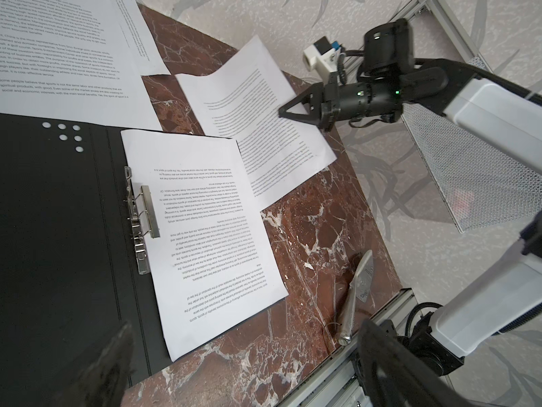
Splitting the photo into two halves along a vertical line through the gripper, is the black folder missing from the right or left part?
right
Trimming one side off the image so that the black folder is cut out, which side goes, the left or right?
left
